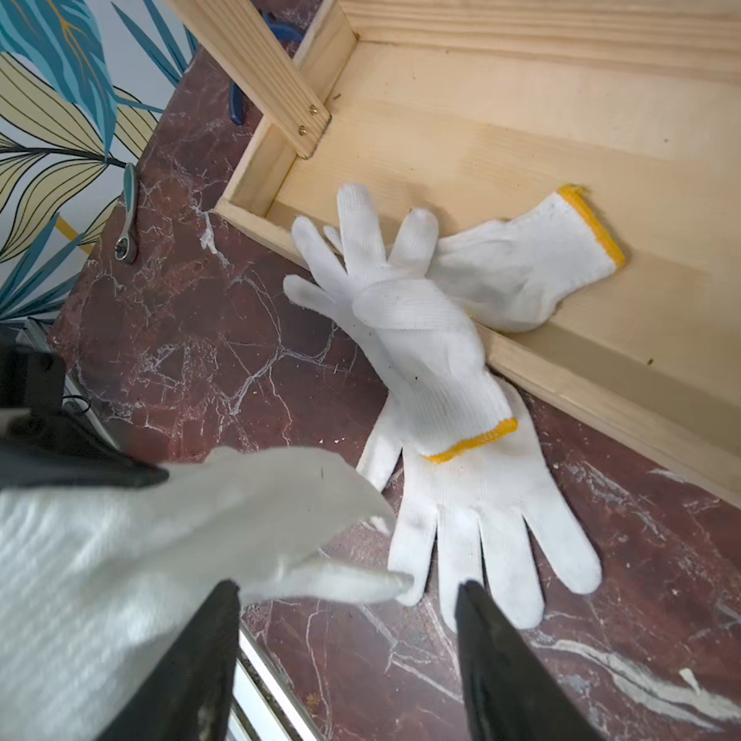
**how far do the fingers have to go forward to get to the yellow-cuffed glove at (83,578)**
Roughly 2.2cm.

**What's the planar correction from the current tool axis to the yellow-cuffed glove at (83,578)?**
You'd move 7.9cm to the left and 2.1cm down.

